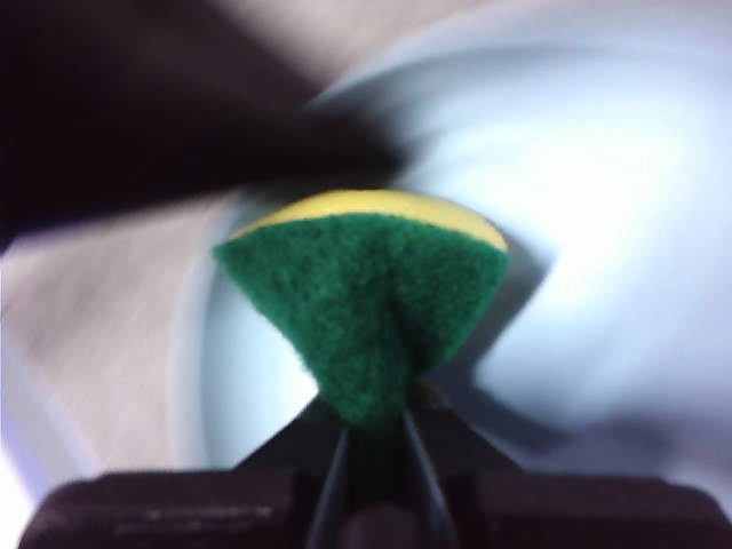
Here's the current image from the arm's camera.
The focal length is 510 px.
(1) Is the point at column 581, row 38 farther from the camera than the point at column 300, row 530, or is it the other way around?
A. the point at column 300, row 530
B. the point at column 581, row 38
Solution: B. the point at column 581, row 38
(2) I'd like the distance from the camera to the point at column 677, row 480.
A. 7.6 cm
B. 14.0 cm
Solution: B. 14.0 cm
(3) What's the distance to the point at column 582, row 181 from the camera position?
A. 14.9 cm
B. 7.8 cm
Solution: A. 14.9 cm
